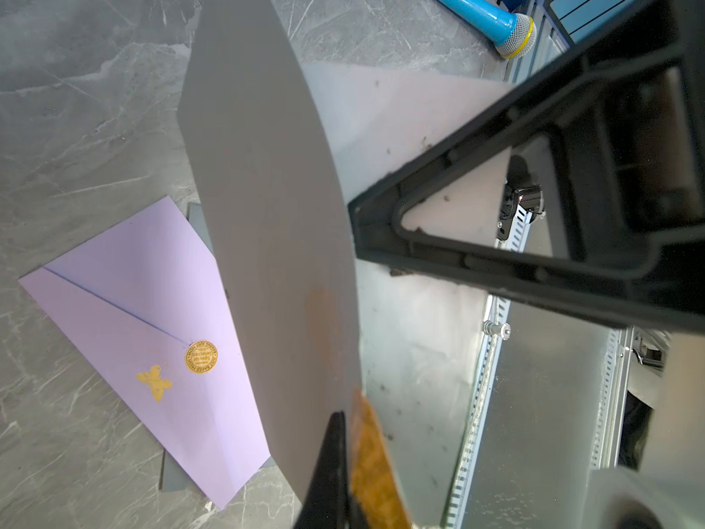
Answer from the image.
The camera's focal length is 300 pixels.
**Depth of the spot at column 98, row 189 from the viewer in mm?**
221

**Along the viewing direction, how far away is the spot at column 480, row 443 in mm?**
421

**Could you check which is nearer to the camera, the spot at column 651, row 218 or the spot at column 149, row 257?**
spot at column 651, row 218

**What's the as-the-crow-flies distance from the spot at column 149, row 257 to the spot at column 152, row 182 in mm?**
58

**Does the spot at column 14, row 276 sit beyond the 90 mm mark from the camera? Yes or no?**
yes

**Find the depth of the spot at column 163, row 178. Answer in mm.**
242

